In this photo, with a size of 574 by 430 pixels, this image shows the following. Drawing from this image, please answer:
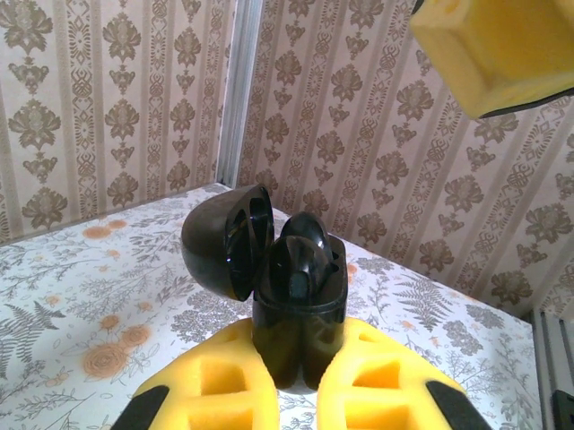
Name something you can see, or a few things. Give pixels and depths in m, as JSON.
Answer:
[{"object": "open charging case", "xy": [300, 322], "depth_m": 0.066}, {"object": "lid", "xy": [220, 237], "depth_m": 0.067}]

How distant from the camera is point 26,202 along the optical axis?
0.538 meters

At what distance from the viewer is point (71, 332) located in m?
0.389

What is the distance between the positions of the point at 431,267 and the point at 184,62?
64.7 centimetres

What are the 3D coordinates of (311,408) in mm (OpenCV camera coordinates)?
(23, 204, 365)

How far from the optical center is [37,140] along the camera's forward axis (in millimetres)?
518

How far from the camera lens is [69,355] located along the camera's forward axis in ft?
1.192

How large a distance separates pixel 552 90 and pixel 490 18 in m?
0.023

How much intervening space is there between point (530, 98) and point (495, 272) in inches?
26.55

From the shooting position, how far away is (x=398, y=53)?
63.6cm

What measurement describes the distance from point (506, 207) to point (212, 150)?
64.2 cm

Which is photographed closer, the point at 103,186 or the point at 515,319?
the point at 515,319

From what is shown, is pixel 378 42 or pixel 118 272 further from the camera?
pixel 378 42

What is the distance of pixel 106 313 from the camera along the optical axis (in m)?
0.424

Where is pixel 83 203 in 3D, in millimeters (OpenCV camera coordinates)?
(-369, -21, 621)

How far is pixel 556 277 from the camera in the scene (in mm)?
601

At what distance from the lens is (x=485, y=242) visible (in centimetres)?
64.4

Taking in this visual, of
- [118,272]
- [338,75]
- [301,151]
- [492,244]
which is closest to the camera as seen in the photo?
[118,272]
